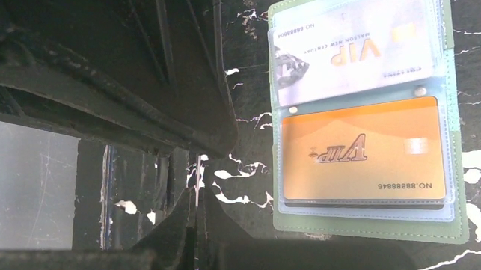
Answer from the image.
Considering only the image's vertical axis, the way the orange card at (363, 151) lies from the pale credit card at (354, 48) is down.
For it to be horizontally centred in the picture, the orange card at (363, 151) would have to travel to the left.
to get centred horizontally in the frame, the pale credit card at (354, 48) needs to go left.
